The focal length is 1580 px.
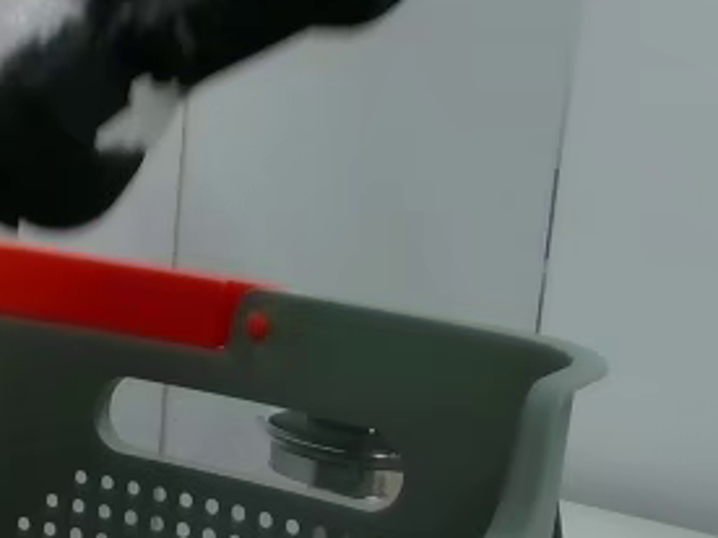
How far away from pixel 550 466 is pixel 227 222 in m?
0.35

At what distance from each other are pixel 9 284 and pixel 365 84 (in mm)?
312

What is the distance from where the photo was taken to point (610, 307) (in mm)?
1008

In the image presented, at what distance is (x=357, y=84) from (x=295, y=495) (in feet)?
1.11

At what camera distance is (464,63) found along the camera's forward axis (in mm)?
891

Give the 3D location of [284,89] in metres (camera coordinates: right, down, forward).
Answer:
(-0.035, -0.084, 0.741)

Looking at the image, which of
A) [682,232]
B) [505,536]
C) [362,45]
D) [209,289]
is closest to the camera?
[505,536]

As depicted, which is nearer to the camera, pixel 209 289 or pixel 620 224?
pixel 209 289

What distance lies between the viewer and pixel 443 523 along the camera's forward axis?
47.2 cm

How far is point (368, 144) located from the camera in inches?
32.08

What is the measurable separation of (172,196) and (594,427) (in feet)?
1.42

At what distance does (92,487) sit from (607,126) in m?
0.55

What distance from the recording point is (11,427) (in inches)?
21.00

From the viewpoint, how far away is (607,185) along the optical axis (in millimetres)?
999

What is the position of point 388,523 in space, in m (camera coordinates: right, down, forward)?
(0.009, 0.078, 0.483)

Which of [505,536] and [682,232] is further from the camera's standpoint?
[682,232]

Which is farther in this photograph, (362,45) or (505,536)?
(362,45)

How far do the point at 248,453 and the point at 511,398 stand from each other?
32.5cm

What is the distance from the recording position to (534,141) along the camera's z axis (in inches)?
38.80

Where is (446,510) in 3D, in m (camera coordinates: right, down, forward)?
(0.026, 0.072, 0.471)

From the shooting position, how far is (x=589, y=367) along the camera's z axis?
41.6 centimetres

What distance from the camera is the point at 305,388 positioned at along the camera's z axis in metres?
0.49

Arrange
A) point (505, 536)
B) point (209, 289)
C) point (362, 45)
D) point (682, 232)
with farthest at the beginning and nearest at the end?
point (682, 232), point (362, 45), point (209, 289), point (505, 536)
